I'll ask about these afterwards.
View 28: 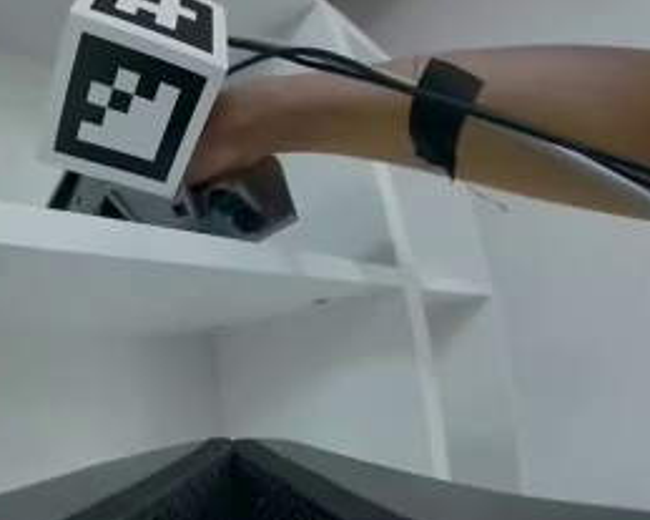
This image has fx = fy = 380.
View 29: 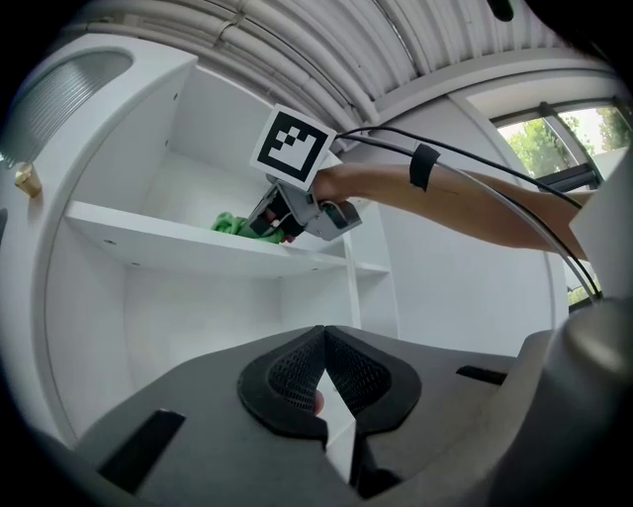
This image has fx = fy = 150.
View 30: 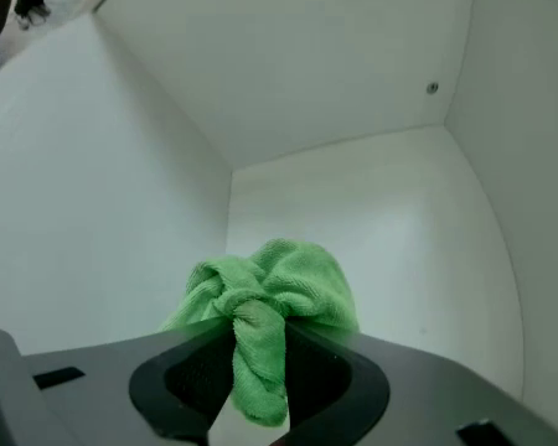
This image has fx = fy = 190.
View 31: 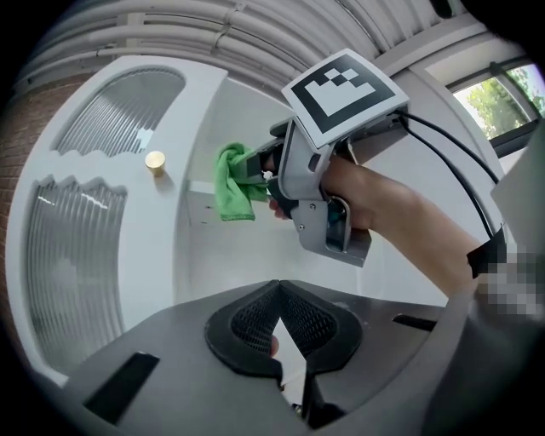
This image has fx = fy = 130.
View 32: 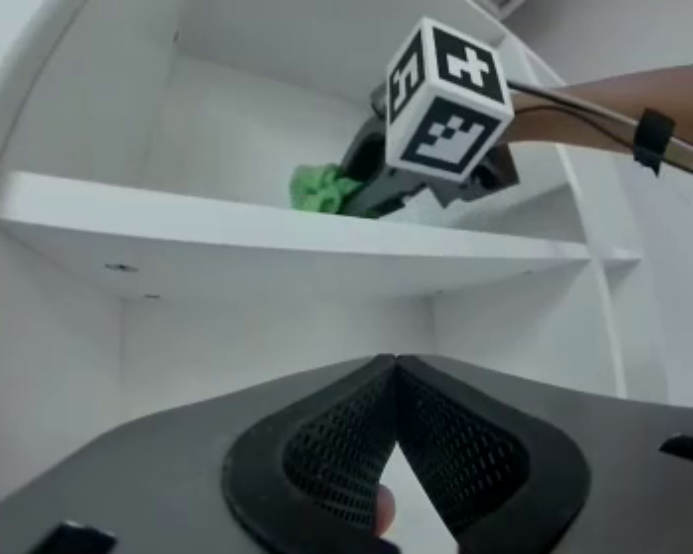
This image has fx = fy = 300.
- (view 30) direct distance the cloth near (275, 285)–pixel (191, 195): 13.5 cm
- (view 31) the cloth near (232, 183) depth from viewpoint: 15.0 cm
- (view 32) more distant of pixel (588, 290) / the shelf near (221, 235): pixel (588, 290)
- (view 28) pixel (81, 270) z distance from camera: 12.4 cm
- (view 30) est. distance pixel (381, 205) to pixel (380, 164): 5.5 cm
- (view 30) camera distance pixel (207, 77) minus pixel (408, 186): -3.0 cm
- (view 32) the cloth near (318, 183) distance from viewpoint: 27.6 cm
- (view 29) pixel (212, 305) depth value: 28.8 cm
